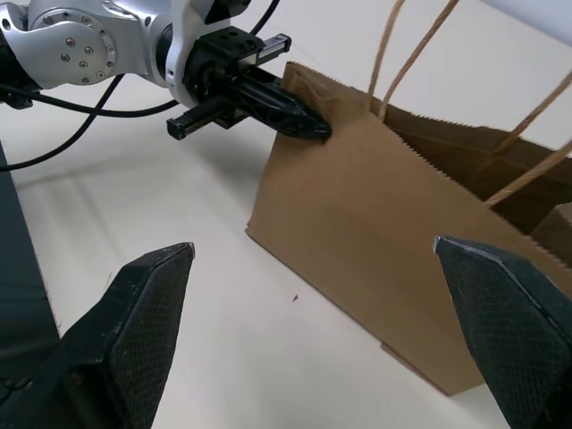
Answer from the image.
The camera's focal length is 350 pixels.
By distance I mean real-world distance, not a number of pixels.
The distance separating the spot at pixel x=343, y=96 and the spot at pixel x=37, y=261 is roughly 10 inches.
In this image, the spot at pixel x=52, y=36 is behind the spot at pixel x=508, y=261 by roughly 6 inches.
A straight line from the spot at pixel x=508, y=261 to the spot at pixel x=146, y=346 would be 3 inches long.
As far as I can tell, the spot at pixel x=382, y=142 is 7 inches from the camera.
With the spot at pixel x=343, y=96 set to zero depth, the spot at pixel x=374, y=365 sits at 2 inches.
